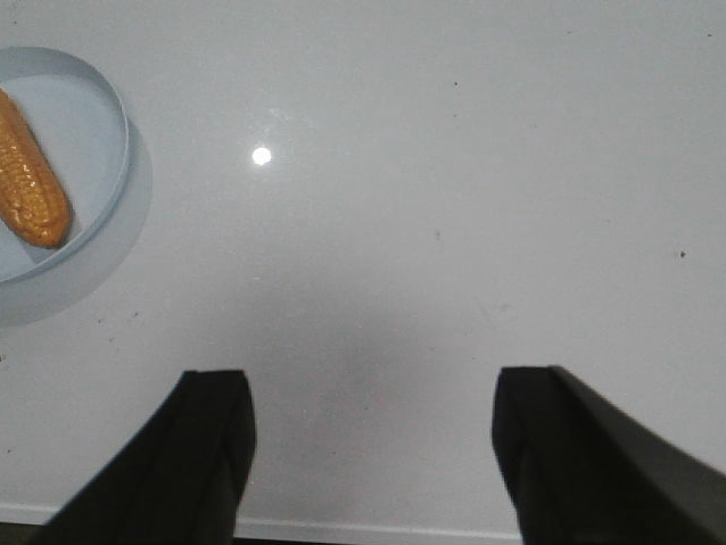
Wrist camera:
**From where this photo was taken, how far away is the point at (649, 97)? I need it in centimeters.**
39.0 centimeters

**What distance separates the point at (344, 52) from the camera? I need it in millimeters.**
414 millimeters

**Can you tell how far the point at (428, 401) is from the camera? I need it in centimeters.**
32.9 centimeters

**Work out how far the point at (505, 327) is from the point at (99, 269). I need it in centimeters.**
26.1 centimeters

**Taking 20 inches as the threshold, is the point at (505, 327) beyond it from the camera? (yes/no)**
No

